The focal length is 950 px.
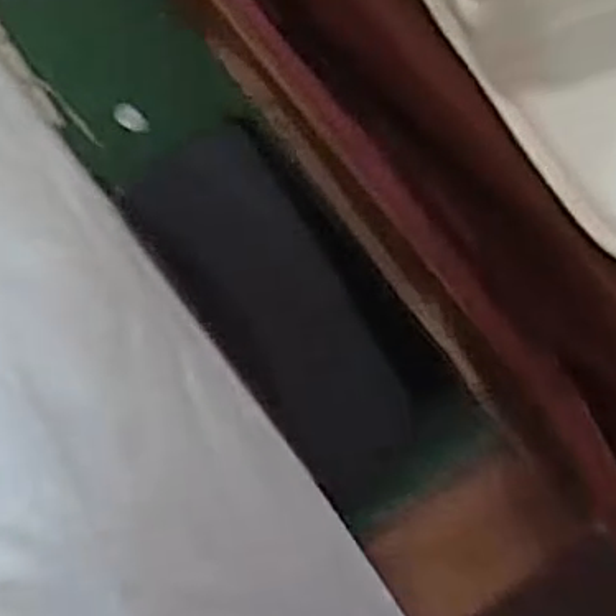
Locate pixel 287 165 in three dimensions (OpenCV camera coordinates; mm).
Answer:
(-10, -68, 452)

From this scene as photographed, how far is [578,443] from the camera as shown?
0.344 metres

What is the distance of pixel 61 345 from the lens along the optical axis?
0.408 m

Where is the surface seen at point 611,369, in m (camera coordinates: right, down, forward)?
(0.101, 0.020, 0.331)

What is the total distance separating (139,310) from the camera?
1.354ft

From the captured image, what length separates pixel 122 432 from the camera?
39.6cm

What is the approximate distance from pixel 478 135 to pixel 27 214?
0.207 m

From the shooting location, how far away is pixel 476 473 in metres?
0.410

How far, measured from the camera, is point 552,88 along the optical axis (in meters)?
0.337

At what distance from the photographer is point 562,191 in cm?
33.1

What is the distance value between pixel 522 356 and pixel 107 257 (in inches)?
7.22

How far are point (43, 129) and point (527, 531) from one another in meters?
0.280

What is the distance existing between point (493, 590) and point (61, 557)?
0.173m

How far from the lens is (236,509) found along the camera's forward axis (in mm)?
391

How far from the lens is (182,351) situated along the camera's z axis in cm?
40.8

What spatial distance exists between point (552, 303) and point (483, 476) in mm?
99

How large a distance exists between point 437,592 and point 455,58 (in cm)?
21.2

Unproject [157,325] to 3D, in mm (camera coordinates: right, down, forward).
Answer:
(-66, 7, 411)
